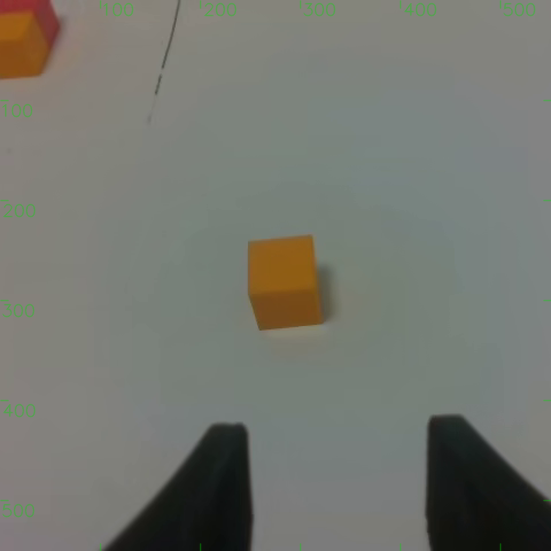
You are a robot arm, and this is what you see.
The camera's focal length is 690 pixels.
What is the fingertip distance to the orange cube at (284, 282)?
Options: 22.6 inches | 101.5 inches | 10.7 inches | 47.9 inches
10.7 inches
